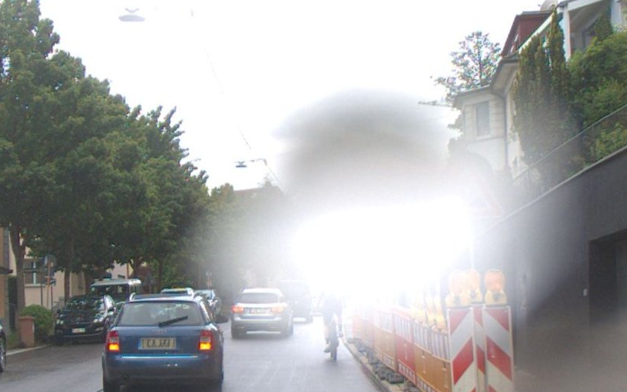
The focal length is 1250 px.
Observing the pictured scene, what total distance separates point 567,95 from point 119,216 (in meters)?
20.0

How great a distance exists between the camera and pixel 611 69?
3462 cm

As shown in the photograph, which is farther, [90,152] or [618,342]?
[90,152]

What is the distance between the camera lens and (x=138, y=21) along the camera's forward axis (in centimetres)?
2544

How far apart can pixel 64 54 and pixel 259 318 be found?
10.2 m

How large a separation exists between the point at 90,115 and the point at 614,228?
84.1ft

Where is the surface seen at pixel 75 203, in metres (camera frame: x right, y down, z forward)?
(-8.27, 0.24, 43.10)

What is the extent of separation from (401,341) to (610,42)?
17415 mm

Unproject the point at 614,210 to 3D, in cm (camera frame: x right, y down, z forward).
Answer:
(369, 18, 1562)

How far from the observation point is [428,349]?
16334mm

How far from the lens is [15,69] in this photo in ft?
124

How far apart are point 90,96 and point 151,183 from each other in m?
10.1

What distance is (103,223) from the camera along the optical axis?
1882 inches

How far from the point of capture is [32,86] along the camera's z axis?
37.9 m

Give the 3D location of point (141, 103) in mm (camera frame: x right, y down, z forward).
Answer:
(-7524, -3833, 54611)

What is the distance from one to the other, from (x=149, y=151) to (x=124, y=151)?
8.02 m

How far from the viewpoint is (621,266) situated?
16580 mm

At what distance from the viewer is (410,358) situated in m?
18.5

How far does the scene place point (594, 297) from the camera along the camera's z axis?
16636 mm
